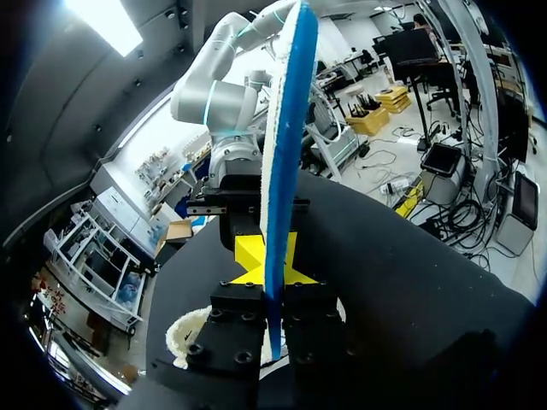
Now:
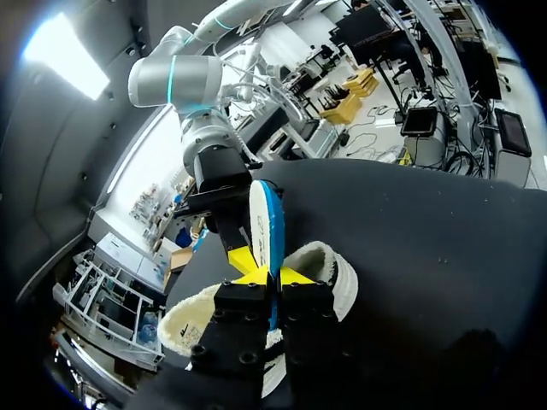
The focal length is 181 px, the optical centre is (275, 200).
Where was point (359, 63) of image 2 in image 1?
[396, 78]
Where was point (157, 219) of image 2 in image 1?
[162, 182]
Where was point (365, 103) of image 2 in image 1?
[392, 120]
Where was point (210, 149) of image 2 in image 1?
[237, 160]
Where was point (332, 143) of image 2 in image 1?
[351, 151]
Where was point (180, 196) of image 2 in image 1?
[190, 165]
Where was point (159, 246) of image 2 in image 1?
[158, 210]
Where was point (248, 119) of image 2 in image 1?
hidden
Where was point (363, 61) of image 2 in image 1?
[401, 77]
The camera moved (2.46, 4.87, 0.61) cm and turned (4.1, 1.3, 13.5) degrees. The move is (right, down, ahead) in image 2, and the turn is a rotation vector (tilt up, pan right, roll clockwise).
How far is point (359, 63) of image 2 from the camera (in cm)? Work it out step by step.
In image 1: (396, 78)
Lens distortion: too large to triangulate
Depth ≈ 233.0 cm
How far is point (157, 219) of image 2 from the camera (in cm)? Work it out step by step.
In image 1: (162, 182)
Lens distortion: too large to triangulate
Depth ≈ 398.1 cm
